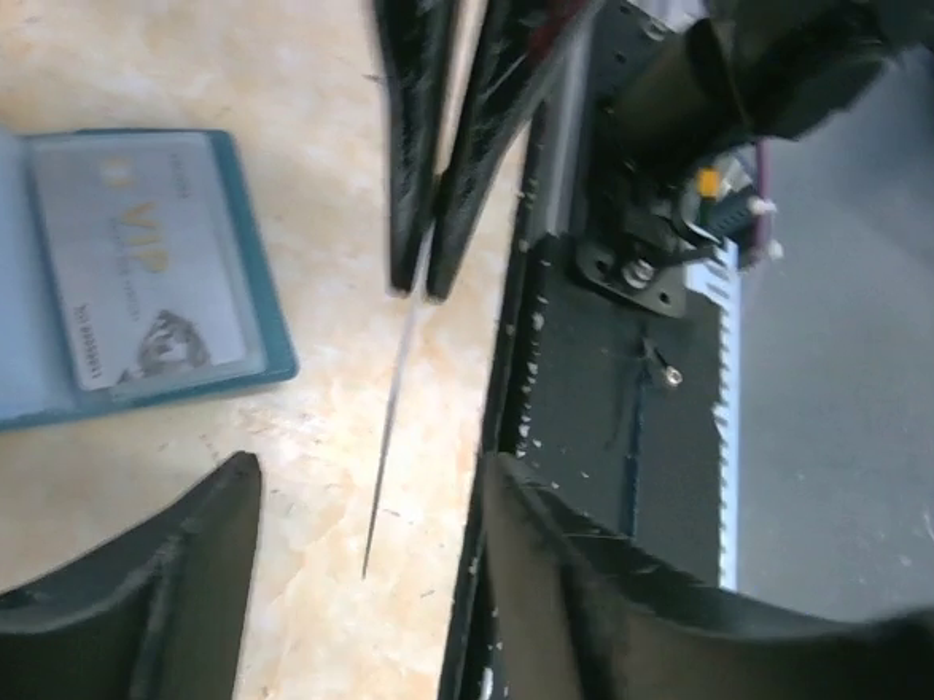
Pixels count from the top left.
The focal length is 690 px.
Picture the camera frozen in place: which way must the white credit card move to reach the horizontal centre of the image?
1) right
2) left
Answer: 1
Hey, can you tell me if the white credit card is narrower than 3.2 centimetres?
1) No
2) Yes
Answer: 1
